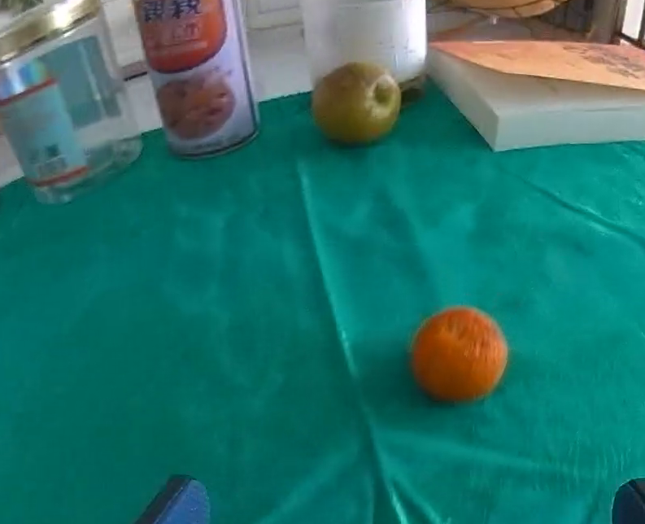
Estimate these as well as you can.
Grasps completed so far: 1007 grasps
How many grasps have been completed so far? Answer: So far, 1007 grasps have been completed.
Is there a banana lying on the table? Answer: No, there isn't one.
Tell me the distance from the camera to the greenish-brown pear at <355, 101>. Answer: 271 millimetres from the camera.
What's the range from the camera to the green tablecloth at <576, 306>? Answer: Maybe 183 millimetres.
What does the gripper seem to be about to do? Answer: Probably pick up the orange fruit.
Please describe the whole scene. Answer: A table is covered with a creased green cloth, and a small orange fruit sits by itself toward the right. Along the back are a clear jar with a gold lid, a tall printed can, a greenish-brown round fruit, a clear container and a thick white object like a book. The dark tips of a gripper show at the bottom edge.
Work out how far the orange at <459, 354> is from the camera's viewpoint. Answer: Estimated at 150 millimetres.
Tell me the distance from the viewpoint to the thick book at <584, 93>. Answer: Looks like 274 millimetres.
